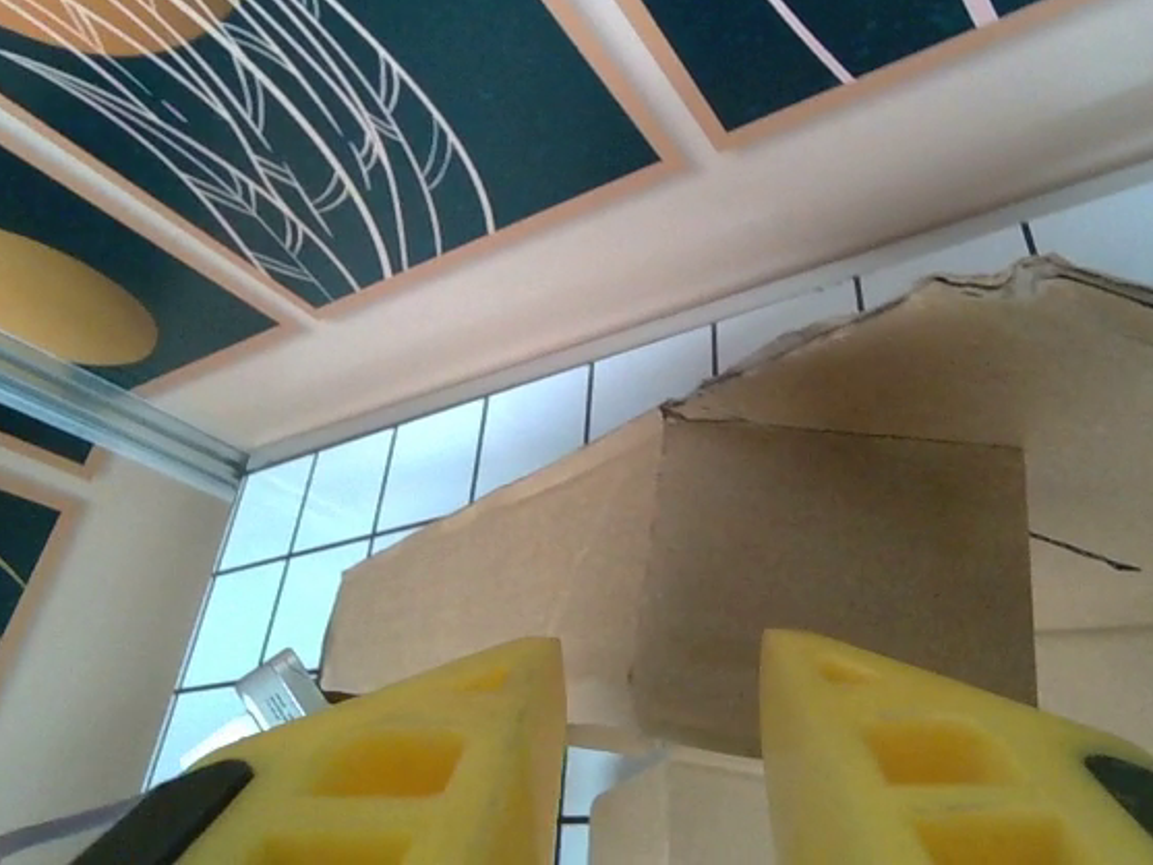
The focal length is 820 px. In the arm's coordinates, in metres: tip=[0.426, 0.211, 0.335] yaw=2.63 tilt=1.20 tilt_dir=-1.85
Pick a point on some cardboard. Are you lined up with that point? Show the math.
Cardboard: at (692, 532)
Where the gripper would land if lowered vertically: (746, 724)
Gap right in the picture: about -0.002 m
Gap up in the picture: about 0.026 m
Picture right, in the arm's axes = (cos(yaw), sin(yaw)) = (cos(2.63), sin(2.63)) = (-0.872, 0.490)
Picture up, in the arm's axes = (-sin(yaw), cos(yaw)) = (-0.490, -0.872)
Move = gap right * picture right + gap up * picture up = -0.002 * (-0.872, 0.490) + 0.026 * (-0.490, -0.872) = (-0.011, -0.024) m
Goal = tip + move = (0.426, 0.211) + (-0.011, -0.024) = (0.415, 0.187) m
Length of the move = sqrt((-0.011)^2 + (-0.024)^2) = 0.026 m
Lined up (within 0.02 m)? 0.026 >= 0.02, so no
